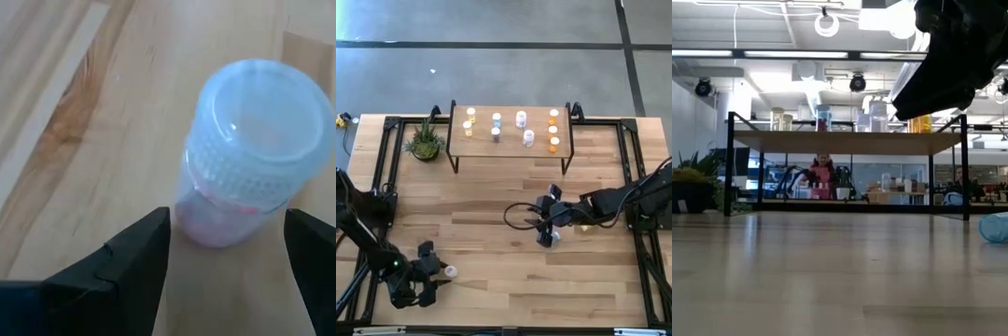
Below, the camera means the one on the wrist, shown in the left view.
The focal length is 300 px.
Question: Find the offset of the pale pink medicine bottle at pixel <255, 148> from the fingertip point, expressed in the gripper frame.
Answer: Right by 0.0 centimeters / up by 3.8 centimeters / back by 3.6 centimeters

